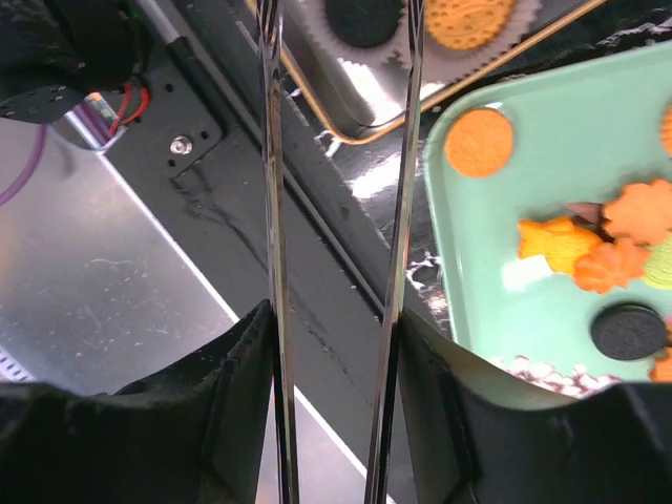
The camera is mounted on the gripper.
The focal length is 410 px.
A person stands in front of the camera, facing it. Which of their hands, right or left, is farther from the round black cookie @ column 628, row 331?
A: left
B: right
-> B
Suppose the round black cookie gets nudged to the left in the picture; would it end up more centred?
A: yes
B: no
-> A
